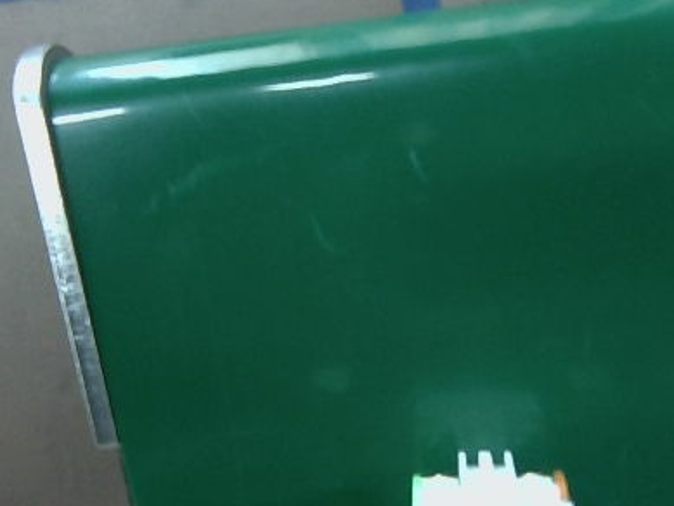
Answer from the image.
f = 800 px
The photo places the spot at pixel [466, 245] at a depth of 0.156 m.
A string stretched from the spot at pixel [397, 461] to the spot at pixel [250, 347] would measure 0.039 m.
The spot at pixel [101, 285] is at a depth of 0.166 m.
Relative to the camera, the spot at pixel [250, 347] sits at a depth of 0.165 m.
